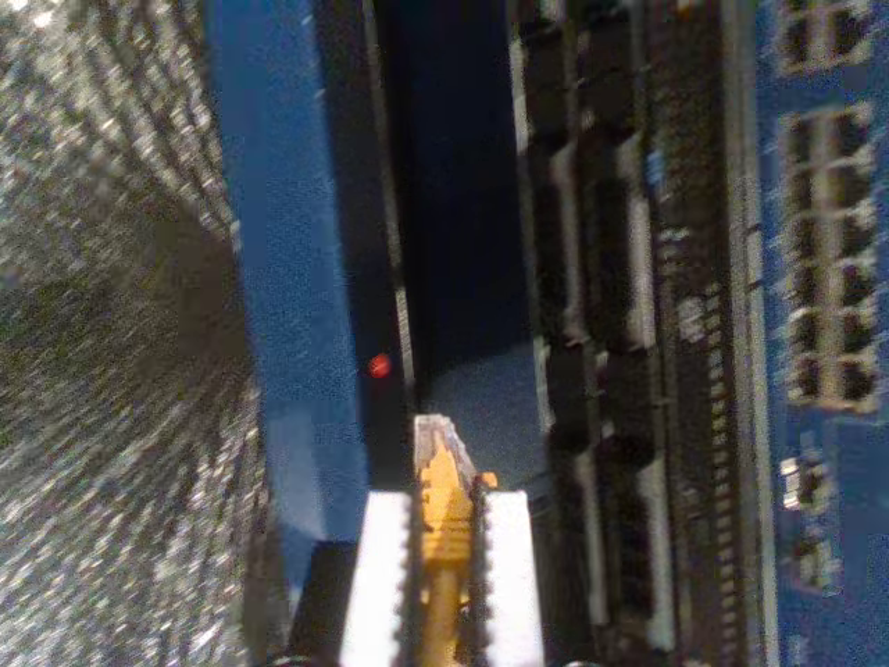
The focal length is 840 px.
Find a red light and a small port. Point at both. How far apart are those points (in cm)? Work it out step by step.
Red light: pixel (381, 364), depth: about 43.0 cm
Small port: pixel (856, 378), depth: about 25.2 cm
Offset in the image plane: about 15.6 cm
Depth offset = 43.0 - 25.2 = 17.8 cm
Total distance = sqrt(offset in the image plane^2 + depth offset^2) = sqrt(15.6^2 + 17.8^2) = 23.7 cm
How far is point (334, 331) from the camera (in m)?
0.437
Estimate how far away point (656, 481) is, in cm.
29.5
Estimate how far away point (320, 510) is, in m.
0.440
